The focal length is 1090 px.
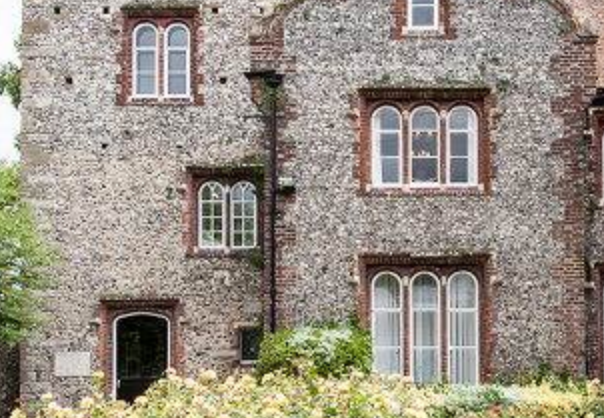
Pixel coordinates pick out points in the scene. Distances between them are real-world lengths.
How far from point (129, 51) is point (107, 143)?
193 centimetres

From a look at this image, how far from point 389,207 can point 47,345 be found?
7804 mm

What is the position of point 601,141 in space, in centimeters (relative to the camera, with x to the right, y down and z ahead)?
(587, -134, 2095)

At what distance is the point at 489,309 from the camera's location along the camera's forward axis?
18851 mm

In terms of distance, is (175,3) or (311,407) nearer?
(311,407)

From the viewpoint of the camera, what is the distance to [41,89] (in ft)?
75.1

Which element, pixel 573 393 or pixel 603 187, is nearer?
pixel 573 393

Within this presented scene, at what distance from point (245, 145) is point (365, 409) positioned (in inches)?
502

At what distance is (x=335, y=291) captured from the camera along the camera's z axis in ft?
62.9

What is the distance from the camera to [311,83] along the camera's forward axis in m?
19.6

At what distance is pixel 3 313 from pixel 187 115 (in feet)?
17.1

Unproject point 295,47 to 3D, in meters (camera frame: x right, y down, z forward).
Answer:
(-0.11, -2.90, 19.68)

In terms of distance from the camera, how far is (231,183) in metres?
22.6

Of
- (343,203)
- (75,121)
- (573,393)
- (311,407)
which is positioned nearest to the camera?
(311,407)

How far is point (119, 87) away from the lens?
74.7 feet

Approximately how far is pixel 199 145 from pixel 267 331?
4.32m

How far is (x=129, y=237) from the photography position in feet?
73.9

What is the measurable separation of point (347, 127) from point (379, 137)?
63cm

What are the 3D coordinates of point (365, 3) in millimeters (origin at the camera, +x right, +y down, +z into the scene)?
(1140, -3713, 19647)

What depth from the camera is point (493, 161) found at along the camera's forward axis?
19130 mm

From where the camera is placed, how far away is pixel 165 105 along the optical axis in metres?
22.6

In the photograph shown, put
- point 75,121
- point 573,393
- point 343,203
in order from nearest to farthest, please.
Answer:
point 573,393 < point 343,203 < point 75,121

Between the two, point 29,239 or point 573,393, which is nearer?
point 573,393
